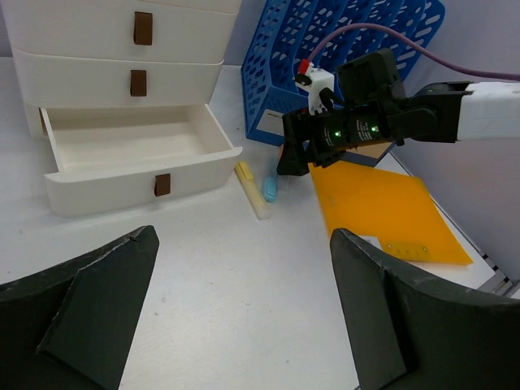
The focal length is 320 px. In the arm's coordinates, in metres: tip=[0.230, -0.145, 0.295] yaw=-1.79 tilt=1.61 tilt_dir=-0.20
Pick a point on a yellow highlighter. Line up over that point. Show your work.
Yellow highlighter: pixel (244, 174)
Where the gripper would land: (156, 372)
Error right in the picture ≈ 0.083 m
Error up in the picture ≈ 0.314 m
Picture right, in the arm's axes = (cos(yaw), sin(yaw)) = (cos(-1.79), sin(-1.79)) = (-0.217, -0.976)
Picture up, in the arm's axes = (-sin(yaw), cos(yaw)) = (0.976, -0.217)
Move = error right × picture right + error up × picture up = 0.083 × (-0.217, -0.976) + 0.314 × (0.976, -0.217) = (0.288, -0.149) m
Goal = tip + move = (0.230, -0.145) + (0.288, -0.149) = (0.518, -0.294) m
Length of the move = √(0.288² + (-0.149)²) = 0.324 m
Lined up before the move (within 0.02 m)? 0.324 ≥ 0.02, so no
